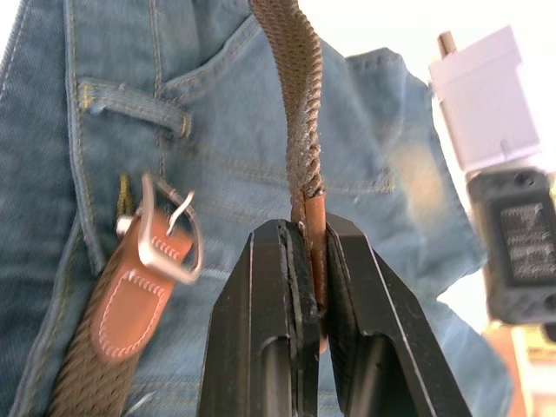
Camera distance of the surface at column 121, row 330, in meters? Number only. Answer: 0.119
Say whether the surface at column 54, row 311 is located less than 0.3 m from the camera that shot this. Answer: Yep
